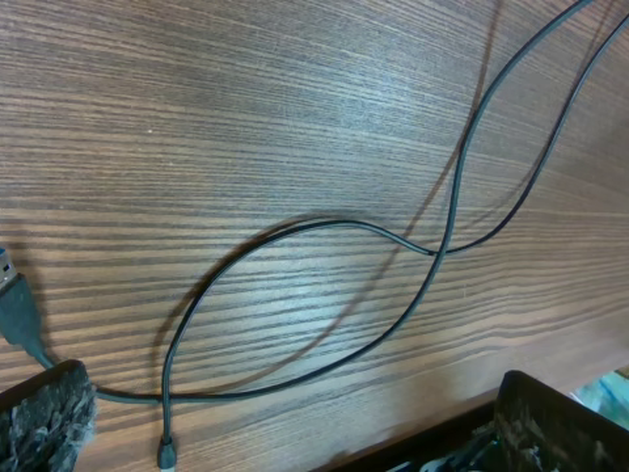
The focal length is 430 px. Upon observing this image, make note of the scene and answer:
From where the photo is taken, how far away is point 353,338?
283mm

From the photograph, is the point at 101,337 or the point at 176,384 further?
the point at 176,384

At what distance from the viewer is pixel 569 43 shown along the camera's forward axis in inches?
10.68

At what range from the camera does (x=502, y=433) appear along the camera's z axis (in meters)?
0.10

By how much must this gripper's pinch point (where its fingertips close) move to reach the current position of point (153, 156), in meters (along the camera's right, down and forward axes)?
(-0.058, -0.065, 0.067)

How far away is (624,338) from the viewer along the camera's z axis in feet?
2.16

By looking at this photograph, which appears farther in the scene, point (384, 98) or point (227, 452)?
point (227, 452)

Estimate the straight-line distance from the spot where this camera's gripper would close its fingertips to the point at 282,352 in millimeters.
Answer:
161

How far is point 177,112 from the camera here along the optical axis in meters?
0.16

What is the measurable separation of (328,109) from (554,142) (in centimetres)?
20.1

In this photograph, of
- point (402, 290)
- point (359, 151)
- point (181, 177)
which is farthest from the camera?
point (402, 290)

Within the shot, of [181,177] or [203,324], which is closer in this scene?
[181,177]

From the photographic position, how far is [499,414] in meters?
0.10

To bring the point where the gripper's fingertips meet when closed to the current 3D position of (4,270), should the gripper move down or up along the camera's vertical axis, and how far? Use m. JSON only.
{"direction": "up", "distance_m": 0.022}

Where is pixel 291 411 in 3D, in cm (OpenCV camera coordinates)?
(-1.6, 11.6, 28.2)

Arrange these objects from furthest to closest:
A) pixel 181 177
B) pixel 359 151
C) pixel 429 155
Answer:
1. pixel 429 155
2. pixel 359 151
3. pixel 181 177

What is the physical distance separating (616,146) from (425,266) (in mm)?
219

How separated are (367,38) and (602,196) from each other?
1.041ft

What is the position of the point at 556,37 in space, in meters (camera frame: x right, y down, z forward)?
(0.146, -0.120, 0.261)

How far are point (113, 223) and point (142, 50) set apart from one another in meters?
0.07

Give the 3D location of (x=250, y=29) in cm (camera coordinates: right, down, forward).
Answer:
(-2.5, -7.9, 16.2)

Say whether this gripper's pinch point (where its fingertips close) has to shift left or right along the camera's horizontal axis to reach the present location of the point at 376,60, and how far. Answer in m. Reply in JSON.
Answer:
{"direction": "right", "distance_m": 0.033}

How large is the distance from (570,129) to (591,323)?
334mm

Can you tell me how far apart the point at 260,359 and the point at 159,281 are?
0.280ft

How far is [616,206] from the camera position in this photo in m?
0.42

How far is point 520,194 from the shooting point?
1.040 ft

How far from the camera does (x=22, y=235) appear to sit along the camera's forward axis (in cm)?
14.8
